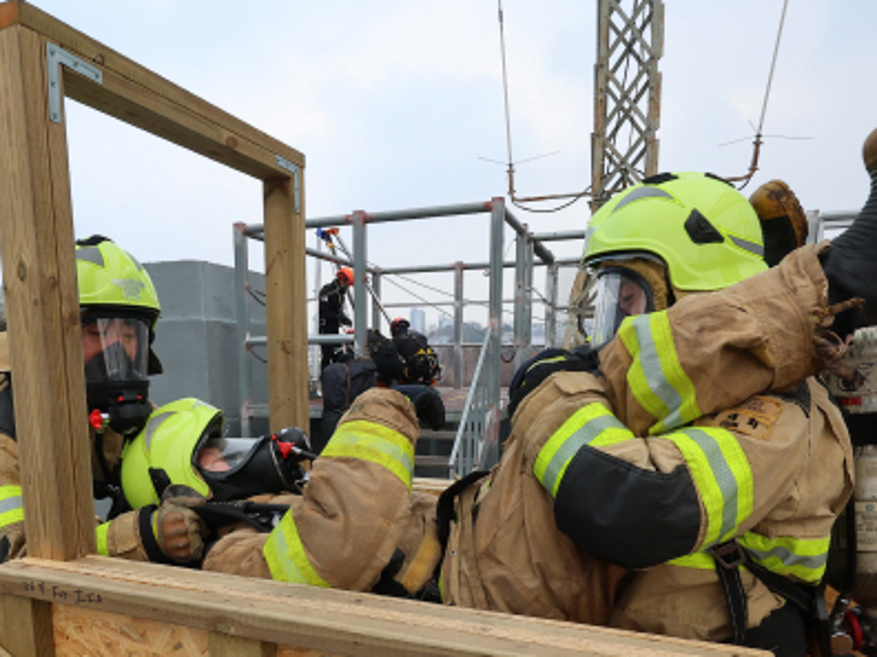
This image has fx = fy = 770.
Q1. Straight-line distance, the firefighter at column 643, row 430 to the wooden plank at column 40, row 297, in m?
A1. 1.013 m

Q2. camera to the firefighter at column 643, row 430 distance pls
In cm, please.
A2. 123.8 cm

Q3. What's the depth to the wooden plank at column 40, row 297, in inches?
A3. 50.5 in

